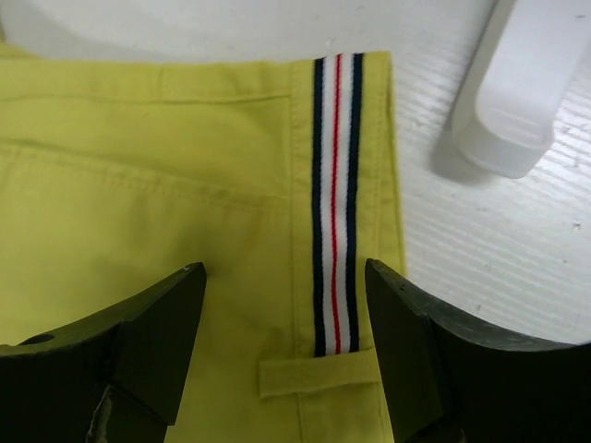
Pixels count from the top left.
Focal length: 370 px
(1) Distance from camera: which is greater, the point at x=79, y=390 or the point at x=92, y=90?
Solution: the point at x=92, y=90
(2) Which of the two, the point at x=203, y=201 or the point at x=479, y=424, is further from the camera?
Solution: the point at x=203, y=201
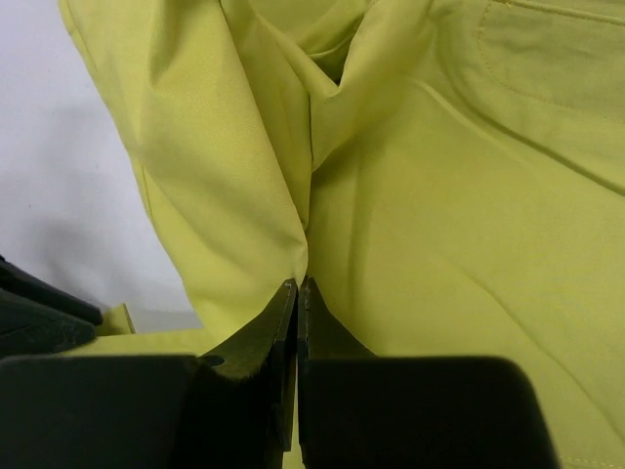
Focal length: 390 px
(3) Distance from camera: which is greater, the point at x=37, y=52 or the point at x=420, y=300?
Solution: the point at x=37, y=52
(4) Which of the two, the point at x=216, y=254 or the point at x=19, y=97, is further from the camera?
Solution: the point at x=19, y=97
